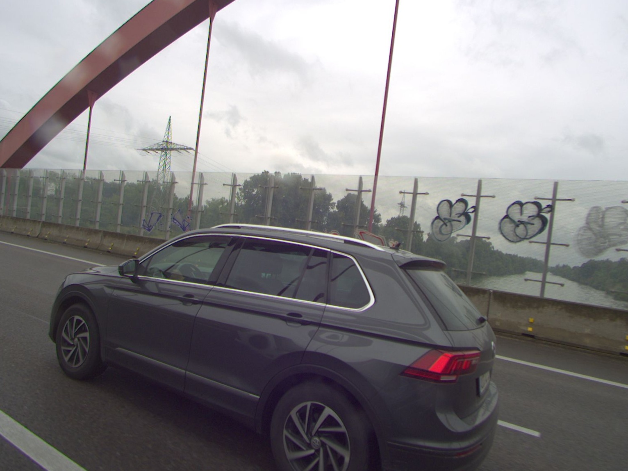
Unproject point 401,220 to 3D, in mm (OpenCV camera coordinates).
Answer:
(2953, -482, 13714)

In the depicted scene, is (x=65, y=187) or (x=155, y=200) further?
(x=65, y=187)

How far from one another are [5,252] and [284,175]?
66572 mm

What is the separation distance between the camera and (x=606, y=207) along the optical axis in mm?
10880

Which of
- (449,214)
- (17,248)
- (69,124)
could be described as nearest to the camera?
(449,214)

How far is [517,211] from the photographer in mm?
11931

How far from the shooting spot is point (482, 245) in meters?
12.3

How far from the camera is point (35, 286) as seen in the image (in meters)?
8.37

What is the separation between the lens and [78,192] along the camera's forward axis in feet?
76.7

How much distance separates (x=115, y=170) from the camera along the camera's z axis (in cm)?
2150

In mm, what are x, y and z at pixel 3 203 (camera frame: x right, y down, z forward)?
(-22297, -2239, 28453)

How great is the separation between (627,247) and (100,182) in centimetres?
2347

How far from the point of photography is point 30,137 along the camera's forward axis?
1105 inches

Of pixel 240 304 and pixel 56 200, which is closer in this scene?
pixel 240 304

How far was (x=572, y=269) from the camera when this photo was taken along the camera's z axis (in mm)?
11139

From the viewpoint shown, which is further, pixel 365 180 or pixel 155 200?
pixel 155 200

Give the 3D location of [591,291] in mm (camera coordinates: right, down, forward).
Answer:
(7368, 1431, 10926)

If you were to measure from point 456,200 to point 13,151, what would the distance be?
1240 inches

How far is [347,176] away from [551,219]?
645 cm

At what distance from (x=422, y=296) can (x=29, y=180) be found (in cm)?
3106

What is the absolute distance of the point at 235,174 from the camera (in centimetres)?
1749

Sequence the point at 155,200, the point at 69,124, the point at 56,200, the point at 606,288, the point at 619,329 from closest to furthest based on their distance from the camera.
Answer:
the point at 619,329 < the point at 606,288 < the point at 155,200 < the point at 56,200 < the point at 69,124

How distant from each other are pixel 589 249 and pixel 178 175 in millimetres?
16367
